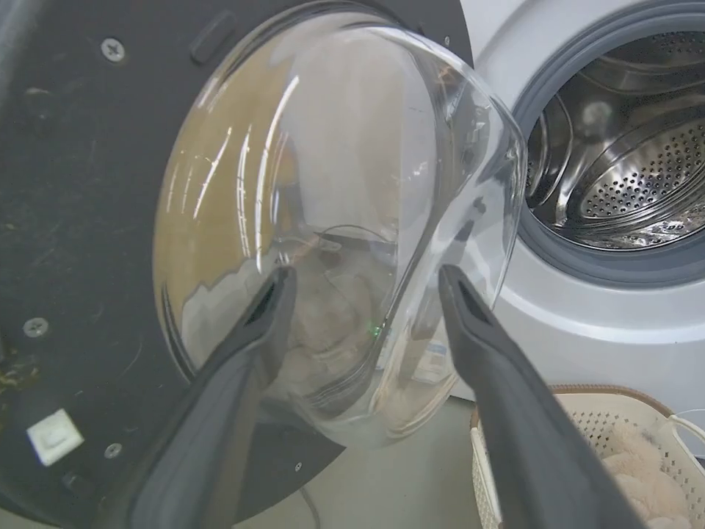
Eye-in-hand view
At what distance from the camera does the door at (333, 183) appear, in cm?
Around 17.8cm.
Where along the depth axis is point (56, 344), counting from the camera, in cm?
Around 14.7cm.
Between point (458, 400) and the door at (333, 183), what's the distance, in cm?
Around 64.1cm.
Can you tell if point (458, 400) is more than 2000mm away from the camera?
No.
